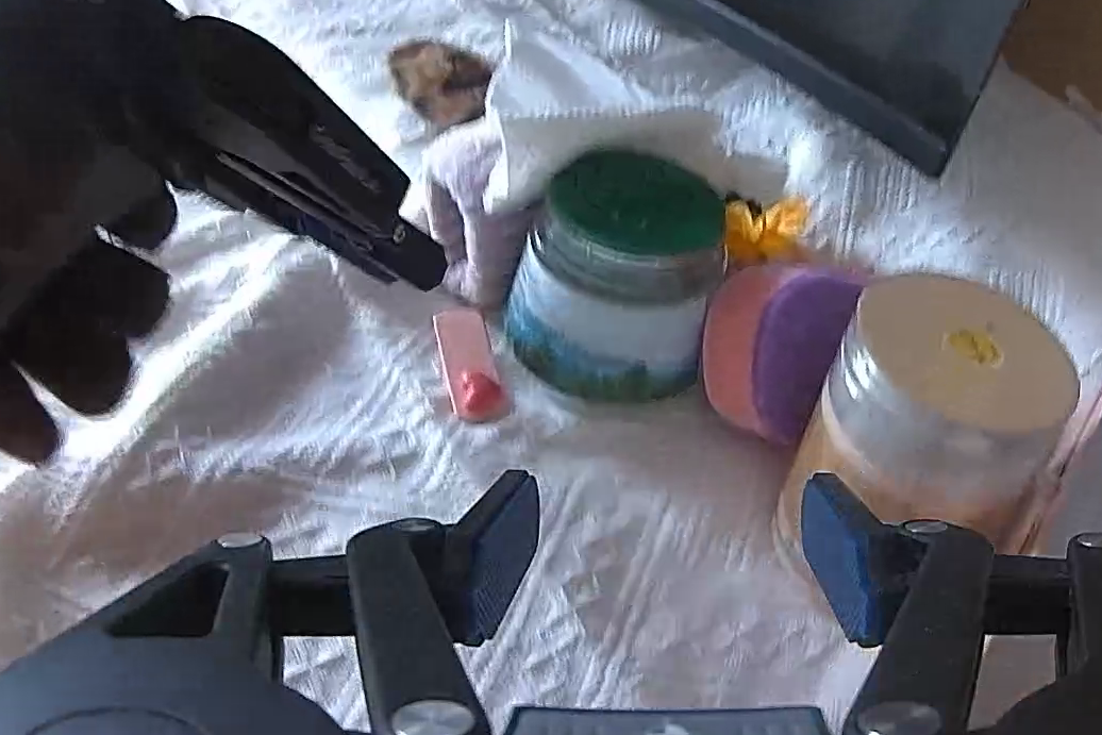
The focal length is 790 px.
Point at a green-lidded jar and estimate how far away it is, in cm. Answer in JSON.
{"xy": [623, 263], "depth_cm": 25.7}
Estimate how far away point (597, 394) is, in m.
0.278
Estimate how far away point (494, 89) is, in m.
0.266
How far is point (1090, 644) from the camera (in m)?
0.063
